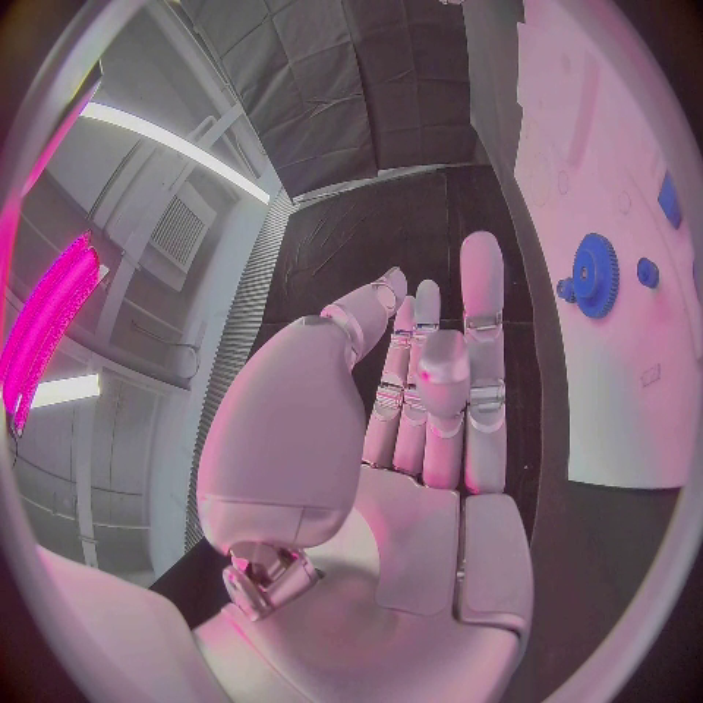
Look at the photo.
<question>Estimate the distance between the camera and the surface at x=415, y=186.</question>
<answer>~0.93 m.</answer>
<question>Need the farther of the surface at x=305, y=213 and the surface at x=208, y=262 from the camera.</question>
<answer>The surface at x=208, y=262.</answer>
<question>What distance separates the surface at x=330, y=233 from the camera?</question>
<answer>~1.02 m.</answer>
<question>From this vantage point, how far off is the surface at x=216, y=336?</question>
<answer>~1.37 m.</answer>
